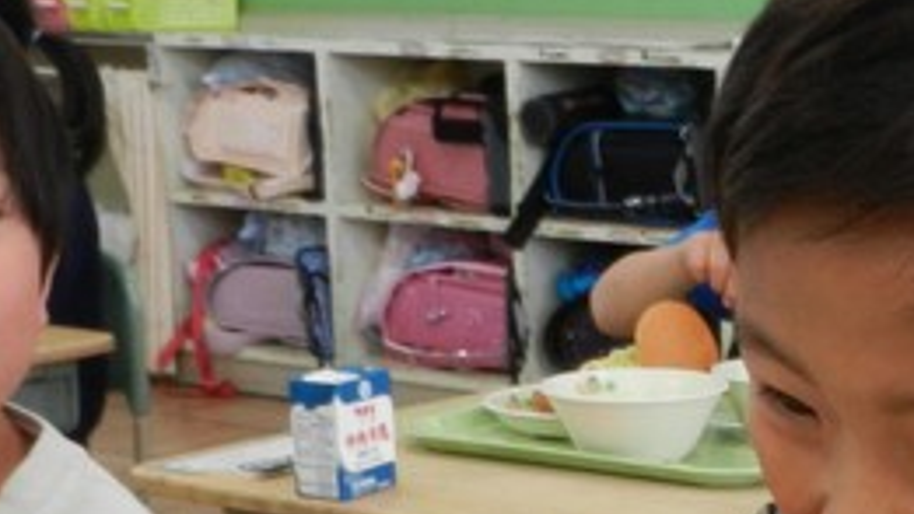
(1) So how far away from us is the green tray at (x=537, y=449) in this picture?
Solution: 2.01 m
